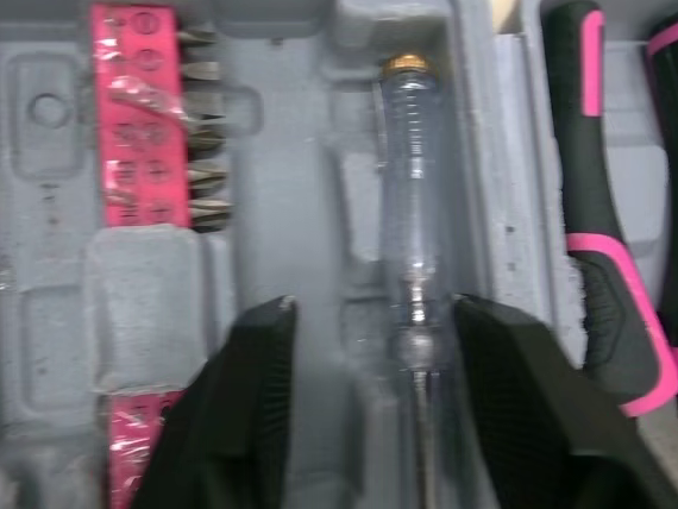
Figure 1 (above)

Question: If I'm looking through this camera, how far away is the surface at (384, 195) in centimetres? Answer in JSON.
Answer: {"value_cm": 10.6}

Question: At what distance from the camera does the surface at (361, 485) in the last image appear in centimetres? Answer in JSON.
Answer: {"value_cm": 9.4}

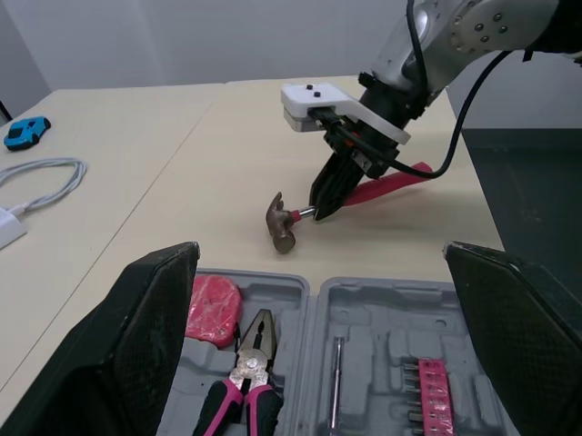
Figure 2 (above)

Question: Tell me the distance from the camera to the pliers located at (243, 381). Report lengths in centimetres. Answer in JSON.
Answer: {"value_cm": 23.5}

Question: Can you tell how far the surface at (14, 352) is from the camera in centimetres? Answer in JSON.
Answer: {"value_cm": 29.3}

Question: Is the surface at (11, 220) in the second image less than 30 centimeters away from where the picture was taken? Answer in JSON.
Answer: {"value": false}

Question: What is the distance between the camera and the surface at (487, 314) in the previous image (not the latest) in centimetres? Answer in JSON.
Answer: {"value_cm": 8.1}

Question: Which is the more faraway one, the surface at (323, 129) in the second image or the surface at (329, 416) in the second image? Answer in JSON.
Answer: {"value": "surface at (323, 129) in the second image"}

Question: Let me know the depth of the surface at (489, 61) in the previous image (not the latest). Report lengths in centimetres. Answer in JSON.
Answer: {"value_cm": 10.3}

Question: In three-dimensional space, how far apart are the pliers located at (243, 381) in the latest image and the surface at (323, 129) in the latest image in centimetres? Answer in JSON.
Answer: {"value_cm": 19.8}

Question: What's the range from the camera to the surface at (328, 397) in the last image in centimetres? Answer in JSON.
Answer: {"value_cm": 22.3}

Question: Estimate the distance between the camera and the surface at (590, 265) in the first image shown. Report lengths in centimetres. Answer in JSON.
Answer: {"value_cm": 10.6}

